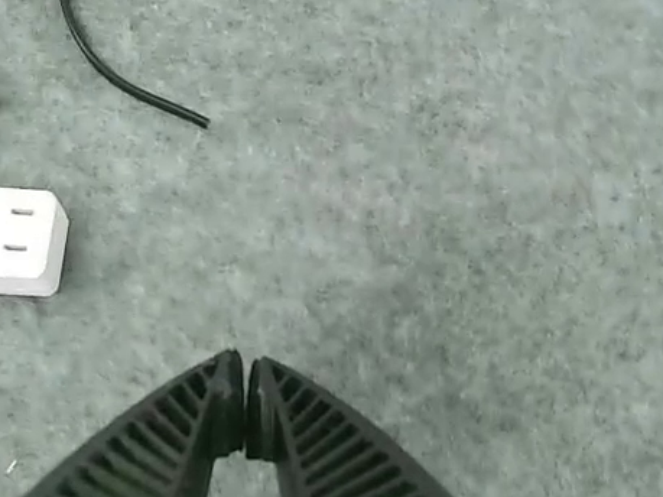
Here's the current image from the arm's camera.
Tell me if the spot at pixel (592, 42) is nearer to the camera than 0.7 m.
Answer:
Yes.
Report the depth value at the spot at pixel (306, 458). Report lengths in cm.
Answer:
The camera is 9.9 cm from the spot at pixel (306, 458).
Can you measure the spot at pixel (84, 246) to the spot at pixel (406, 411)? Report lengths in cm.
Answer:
Just about 12.1 cm.
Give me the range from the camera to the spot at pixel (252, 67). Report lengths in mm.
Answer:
256 mm, roughly.
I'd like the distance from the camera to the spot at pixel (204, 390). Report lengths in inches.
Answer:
Around 4.6 in.
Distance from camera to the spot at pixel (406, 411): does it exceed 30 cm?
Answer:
No.
